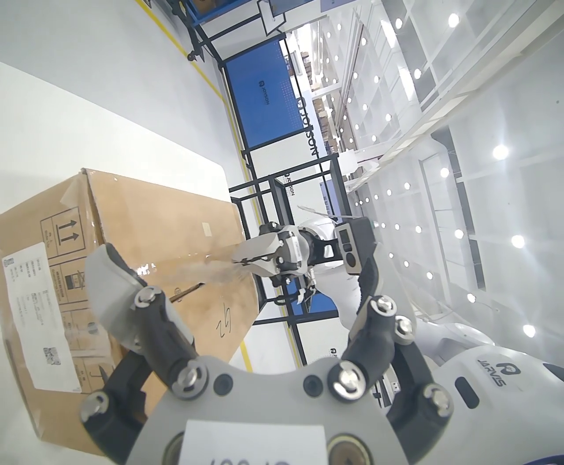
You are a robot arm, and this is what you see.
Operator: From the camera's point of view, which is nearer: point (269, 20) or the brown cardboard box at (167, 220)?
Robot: Closer: the brown cardboard box at (167, 220)
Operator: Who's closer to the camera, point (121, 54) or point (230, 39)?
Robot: Point (121, 54) is closest.
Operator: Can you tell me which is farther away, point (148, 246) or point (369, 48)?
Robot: It's point (369, 48).
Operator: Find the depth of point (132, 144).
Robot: The camera is 0.40 meters from point (132, 144).
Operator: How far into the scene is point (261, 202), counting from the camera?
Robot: About 3.32 meters.
